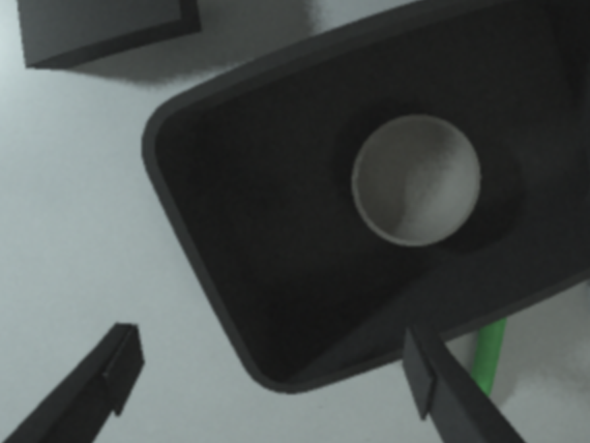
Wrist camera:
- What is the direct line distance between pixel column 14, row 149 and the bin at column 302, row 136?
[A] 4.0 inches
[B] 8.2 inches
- [B] 8.2 inches
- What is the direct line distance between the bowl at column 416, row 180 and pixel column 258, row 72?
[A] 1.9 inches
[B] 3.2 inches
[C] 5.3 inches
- [C] 5.3 inches
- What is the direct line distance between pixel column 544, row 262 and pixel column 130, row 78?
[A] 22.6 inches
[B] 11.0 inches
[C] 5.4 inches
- [B] 11.0 inches
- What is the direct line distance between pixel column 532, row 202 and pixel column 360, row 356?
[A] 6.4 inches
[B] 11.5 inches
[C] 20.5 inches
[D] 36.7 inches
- [A] 6.4 inches
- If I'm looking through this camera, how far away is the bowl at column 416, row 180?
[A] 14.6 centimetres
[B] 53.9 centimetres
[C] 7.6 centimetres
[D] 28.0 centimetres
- [D] 28.0 centimetres
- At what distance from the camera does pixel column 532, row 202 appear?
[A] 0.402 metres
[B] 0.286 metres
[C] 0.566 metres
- [B] 0.286 metres
